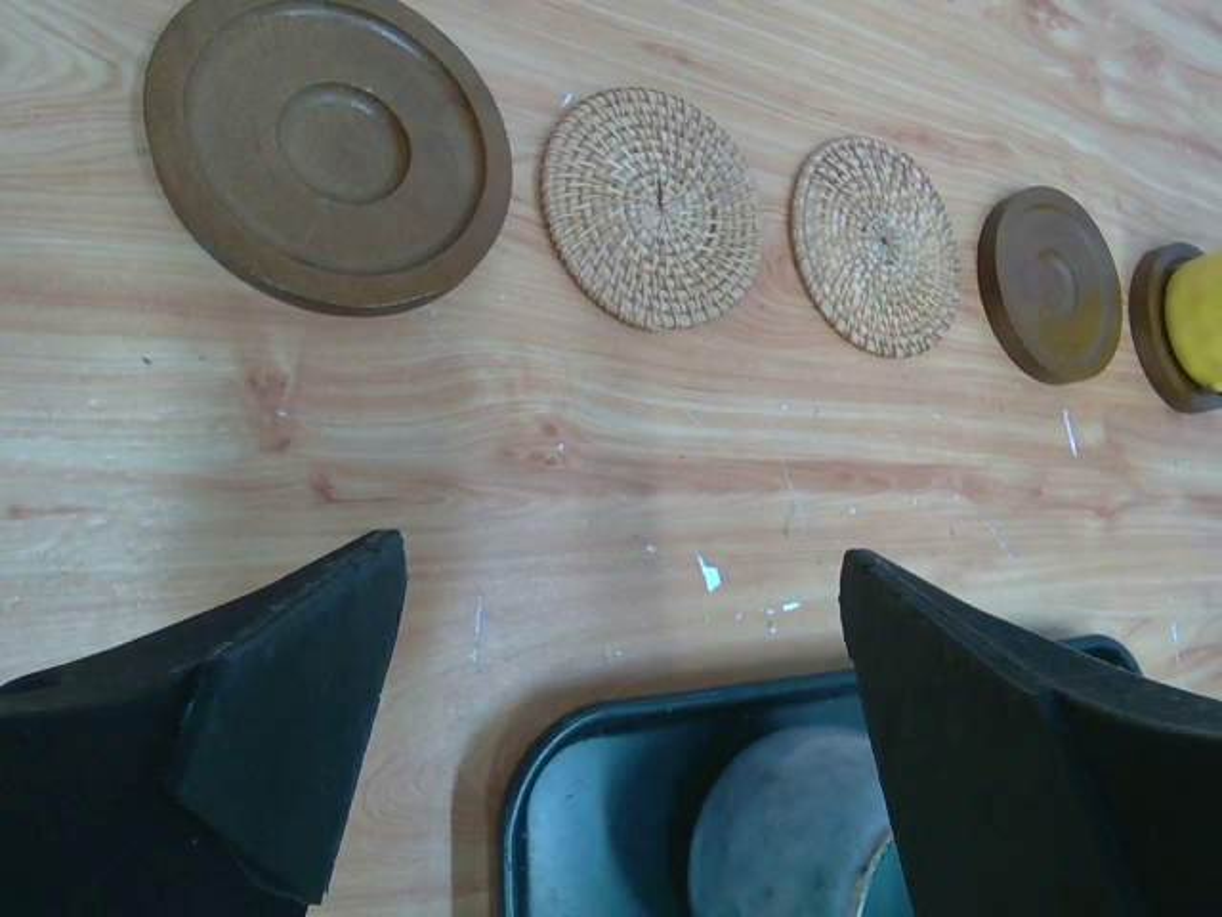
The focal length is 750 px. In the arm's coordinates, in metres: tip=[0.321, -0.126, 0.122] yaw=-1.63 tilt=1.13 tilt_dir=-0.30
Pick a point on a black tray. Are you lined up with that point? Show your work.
Black tray: at (604, 797)
Going straight down, the gripper lands at: (468, 577)
Gap right in the picture ≈ 0.053 m
Gap up in the picture ≈ -0.073 m
Picture right, in the arm's axes = (cos(yaw), sin(yaw)) = (cos(-1.63), sin(-1.63)) = (-0.059, -0.998)
Picture up, in the arm's axes = (-sin(yaw), cos(yaw)) = (0.998, -0.059)
Move = gap right · picture right + gap up · picture up = 0.053 · (-0.059, -0.998) + (-0.073) · (0.998, -0.059) = (-0.076, -0.049) m
Goal = tip + move = (0.321, -0.126) + (-0.076, -0.049) = (0.245, -0.175) m
Distance to move = √((-0.076)² + (-0.049)²) = 0.090 m
Lined up (within 0.02 m)? 0.090 ≥ 0.02, so no
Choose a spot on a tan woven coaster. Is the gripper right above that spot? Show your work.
Tan woven coaster: at (646, 191)
Going straight down, the gripper lands at: (468, 577)
Gap right in the picture ≈ 0.056 m
Gap up in the picture ≈ 0.152 m
Picture right, in the arm's axes = (cos(yaw), sin(yaw)) = (cos(-1.63), sin(-1.63)) = (-0.059, -0.998)
Picture up, in the arm's axes = (-sin(yaw), cos(yaw)) = (0.998, -0.059)
Move = gap right · picture right + gap up · picture up = 0.056 · (-0.059, -0.998) + 0.152 · (0.998, -0.059) = (0.148, -0.065) m
Goal = tip + move = (0.321, -0.126) + (0.148, -0.065) = (0.469, -0.191) m
Distance to move = √(0.148² + (-0.065)²) = 0.162 m
Lined up (within 0.02 m)? 0.162 ≥ 0.02, so no
